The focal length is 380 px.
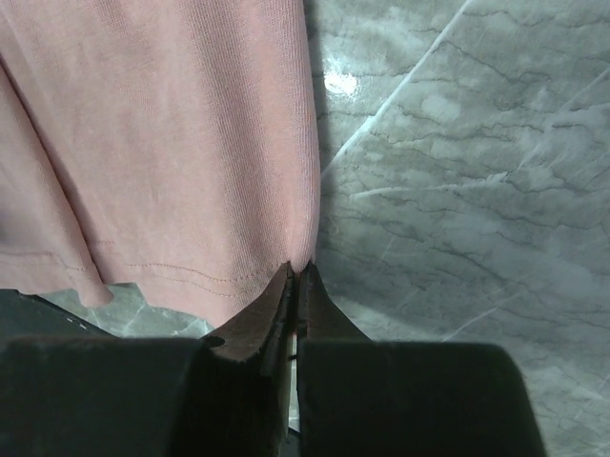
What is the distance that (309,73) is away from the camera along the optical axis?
0.108 metres

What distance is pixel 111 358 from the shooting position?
3.3 cm

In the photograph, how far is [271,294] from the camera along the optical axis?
108mm

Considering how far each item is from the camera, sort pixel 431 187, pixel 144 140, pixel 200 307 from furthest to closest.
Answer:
pixel 200 307
pixel 144 140
pixel 431 187

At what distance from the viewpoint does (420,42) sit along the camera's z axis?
9.5 centimetres

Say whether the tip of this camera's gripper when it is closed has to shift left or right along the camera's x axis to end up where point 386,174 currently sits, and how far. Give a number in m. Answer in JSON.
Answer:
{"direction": "right", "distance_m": 0.028}

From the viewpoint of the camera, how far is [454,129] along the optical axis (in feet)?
0.339

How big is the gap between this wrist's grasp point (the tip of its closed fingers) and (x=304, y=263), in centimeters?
1.3

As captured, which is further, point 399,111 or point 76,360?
point 399,111

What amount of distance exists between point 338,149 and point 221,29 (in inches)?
1.94

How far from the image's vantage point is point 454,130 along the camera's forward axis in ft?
0.340

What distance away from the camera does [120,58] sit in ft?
0.417

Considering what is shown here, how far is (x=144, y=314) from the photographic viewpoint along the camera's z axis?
8.52 inches

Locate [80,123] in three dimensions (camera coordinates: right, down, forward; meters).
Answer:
(-0.093, -0.042, 0.149)

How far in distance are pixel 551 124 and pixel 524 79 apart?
0.54 inches

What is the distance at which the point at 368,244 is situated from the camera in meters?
0.134

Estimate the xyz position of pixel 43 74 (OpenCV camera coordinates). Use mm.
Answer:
(-103, -58, 142)

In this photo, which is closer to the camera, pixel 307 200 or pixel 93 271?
pixel 307 200

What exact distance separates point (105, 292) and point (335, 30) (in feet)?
0.589

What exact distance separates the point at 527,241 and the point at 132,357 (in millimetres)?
114

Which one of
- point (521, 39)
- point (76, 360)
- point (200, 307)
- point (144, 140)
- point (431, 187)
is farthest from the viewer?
point (200, 307)

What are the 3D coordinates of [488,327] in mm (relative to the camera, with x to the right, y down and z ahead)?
(64, 36, 135)

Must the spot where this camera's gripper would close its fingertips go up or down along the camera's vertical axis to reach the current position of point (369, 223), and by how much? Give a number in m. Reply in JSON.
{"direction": "up", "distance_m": 0.020}

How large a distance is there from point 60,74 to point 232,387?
0.485 ft

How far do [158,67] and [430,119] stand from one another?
89 millimetres

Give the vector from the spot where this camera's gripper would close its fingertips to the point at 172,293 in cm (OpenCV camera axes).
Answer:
(-6.4, 1.4, 3.4)

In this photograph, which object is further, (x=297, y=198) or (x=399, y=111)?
(x=297, y=198)
